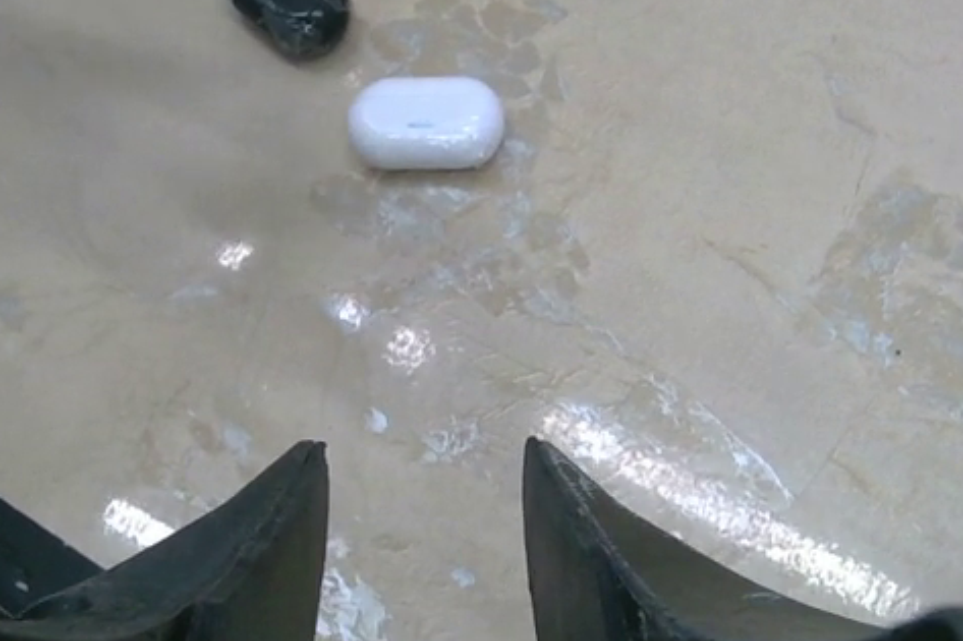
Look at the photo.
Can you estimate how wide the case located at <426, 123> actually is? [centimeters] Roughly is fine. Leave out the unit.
4
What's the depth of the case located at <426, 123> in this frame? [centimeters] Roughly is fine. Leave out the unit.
33
